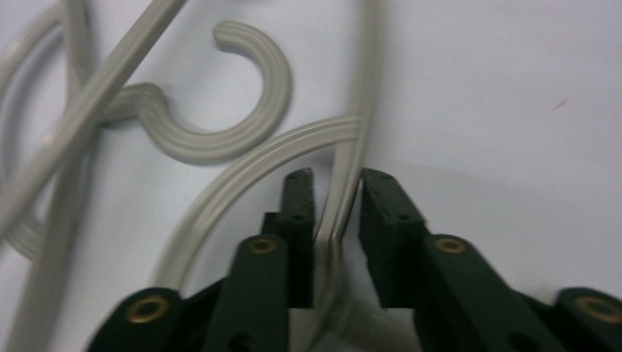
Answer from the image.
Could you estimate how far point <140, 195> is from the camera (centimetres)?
12.6 cm
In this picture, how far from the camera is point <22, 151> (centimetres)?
14.0 cm
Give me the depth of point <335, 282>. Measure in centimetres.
8.8 cm
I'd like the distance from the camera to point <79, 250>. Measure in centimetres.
12.3 cm
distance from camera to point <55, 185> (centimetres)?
12.4 cm
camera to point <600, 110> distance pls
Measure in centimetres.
11.0 cm
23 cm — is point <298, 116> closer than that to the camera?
yes
